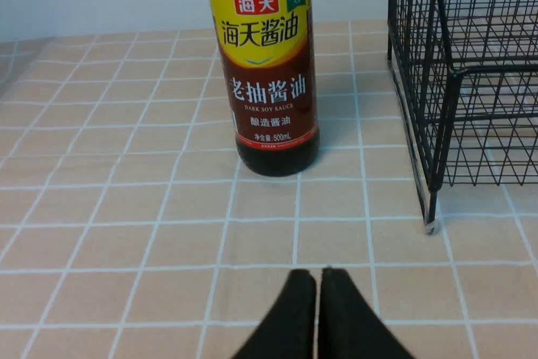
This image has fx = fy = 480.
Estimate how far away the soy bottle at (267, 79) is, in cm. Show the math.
Physical size ~ 6.1 cm
Edges: (225, 82), (315, 77)
Size in the image = sqrt((315 - 225)**2 + (82 - 77)**2) = 90 px
Distance from the camera = focal length * physical size / size in the image = 480 * 6.1 / 90 = 32.5 cm
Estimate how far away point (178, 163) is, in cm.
38.5
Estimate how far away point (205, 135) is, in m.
0.412
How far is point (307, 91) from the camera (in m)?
0.333
